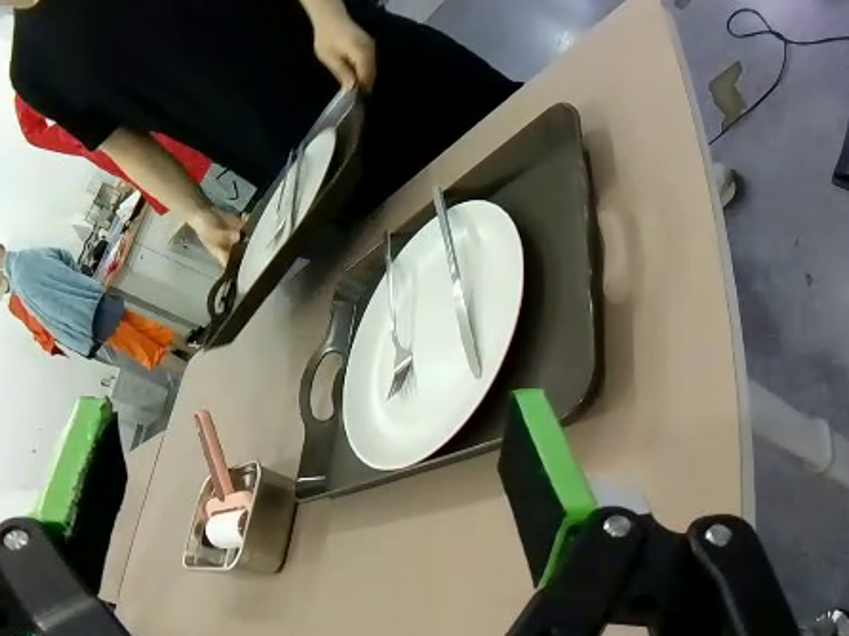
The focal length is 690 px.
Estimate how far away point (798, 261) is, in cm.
115.6
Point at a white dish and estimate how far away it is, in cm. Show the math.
Position in the image: (398, 431)
Edge pixels: (377, 467), (491, 202)
Size in the image = sqrt((491 - 377)^2 + (467 - 202)^2) = 288 px
Actual size: about 25.3 cm
Depth = focal length * actual size / size in the image = 690 * 25.3 / 288 = 60.6 cm
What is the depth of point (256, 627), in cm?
65.0
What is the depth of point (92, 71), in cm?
99.6
